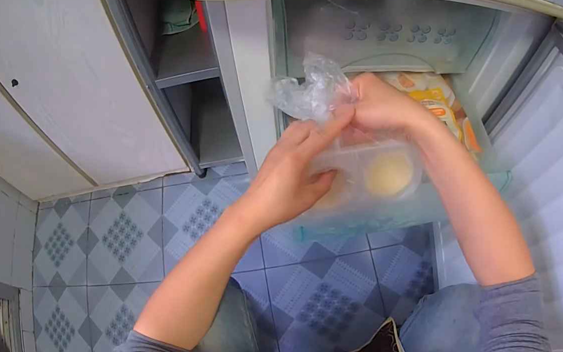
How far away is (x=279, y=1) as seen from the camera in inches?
14.02

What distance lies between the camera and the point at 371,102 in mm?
304

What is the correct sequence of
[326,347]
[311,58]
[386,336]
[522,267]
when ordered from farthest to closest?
[326,347]
[386,336]
[311,58]
[522,267]

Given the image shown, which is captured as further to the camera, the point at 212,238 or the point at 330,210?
the point at 330,210

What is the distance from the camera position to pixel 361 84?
321 millimetres

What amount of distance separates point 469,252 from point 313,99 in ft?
0.791

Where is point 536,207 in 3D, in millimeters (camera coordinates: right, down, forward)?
(369, 44, 333)

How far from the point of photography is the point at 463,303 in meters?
0.394

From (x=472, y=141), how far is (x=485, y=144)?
39 mm

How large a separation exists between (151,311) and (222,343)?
4.47 inches

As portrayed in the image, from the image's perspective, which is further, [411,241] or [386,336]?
[411,241]

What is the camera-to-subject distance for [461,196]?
26.5 centimetres

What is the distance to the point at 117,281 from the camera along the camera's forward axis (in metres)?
0.790

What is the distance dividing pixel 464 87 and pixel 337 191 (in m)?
0.367

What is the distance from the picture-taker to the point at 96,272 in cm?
79.4

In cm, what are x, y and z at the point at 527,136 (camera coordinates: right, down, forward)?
(37.4, -6.6, 35.8)

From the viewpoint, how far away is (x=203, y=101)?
0.939 meters

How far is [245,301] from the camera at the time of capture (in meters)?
0.415

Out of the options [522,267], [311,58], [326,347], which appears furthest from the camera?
[326,347]

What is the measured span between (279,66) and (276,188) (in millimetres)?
225

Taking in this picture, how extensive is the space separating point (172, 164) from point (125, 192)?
22.0 cm

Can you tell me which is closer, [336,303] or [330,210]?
[330,210]

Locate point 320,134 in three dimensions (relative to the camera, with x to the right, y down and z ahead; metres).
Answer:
(0.039, -0.042, 0.313)
